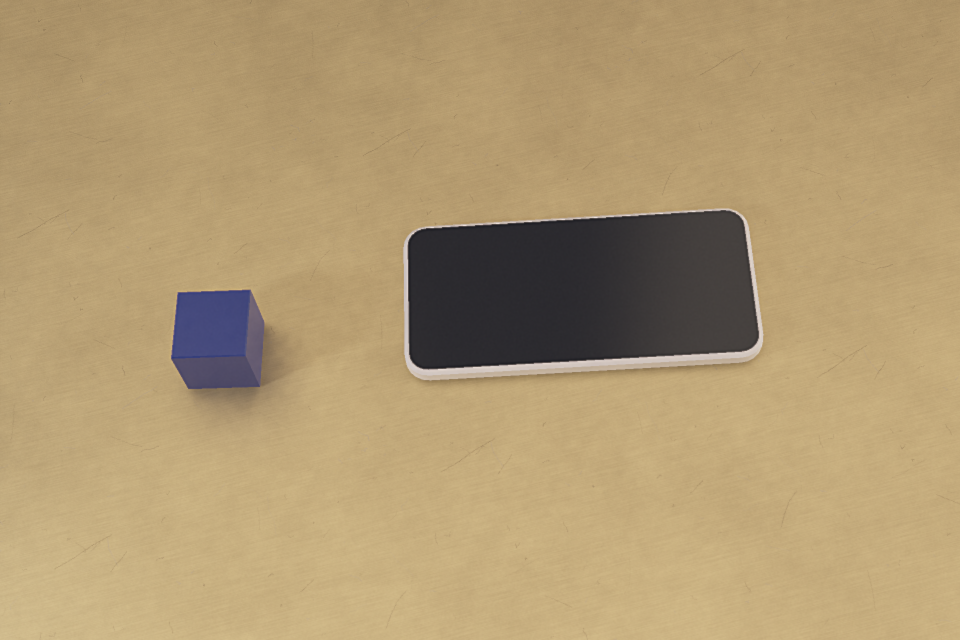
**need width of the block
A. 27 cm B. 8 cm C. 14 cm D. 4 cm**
D

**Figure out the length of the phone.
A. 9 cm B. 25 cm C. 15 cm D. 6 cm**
C

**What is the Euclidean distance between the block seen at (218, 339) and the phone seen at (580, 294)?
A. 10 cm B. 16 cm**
B

